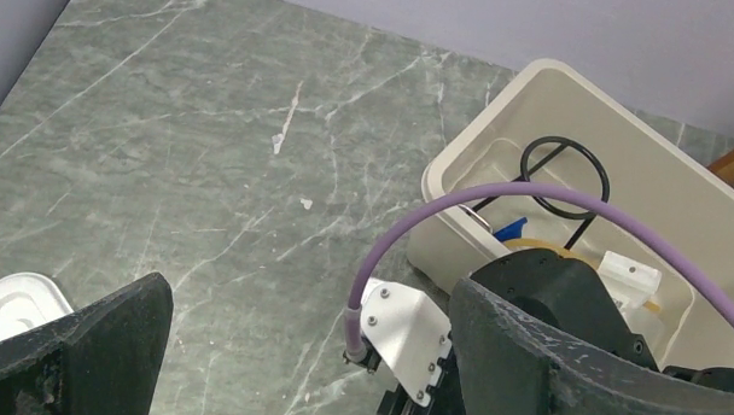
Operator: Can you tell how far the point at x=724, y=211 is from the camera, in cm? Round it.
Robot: 48 centimeters.
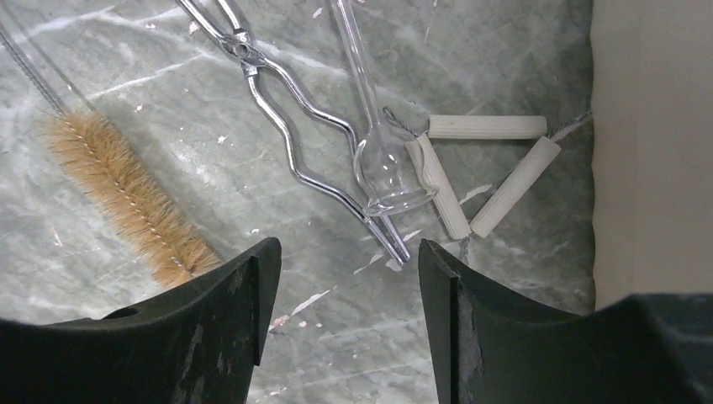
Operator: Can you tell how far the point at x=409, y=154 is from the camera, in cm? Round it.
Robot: 17 centimeters.
